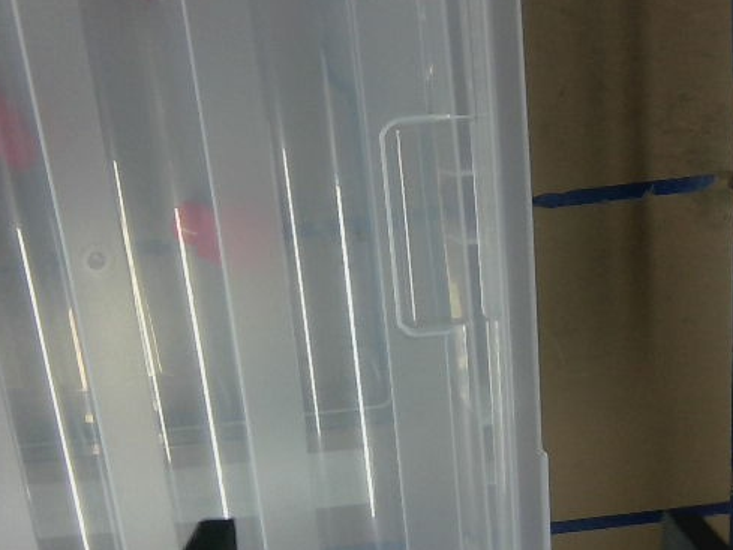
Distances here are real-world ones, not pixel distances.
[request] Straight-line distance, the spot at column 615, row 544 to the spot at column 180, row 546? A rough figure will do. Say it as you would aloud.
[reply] Thirty-two centimetres.
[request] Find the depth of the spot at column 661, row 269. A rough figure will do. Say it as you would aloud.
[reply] Forty-five centimetres.
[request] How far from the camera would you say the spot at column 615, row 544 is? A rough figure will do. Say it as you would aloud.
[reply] Fifty centimetres.
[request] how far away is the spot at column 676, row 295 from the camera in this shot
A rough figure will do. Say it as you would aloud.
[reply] Forty-six centimetres.
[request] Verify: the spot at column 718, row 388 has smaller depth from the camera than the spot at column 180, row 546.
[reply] No.
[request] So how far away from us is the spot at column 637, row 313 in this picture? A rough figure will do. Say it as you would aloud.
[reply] Forty-six centimetres.
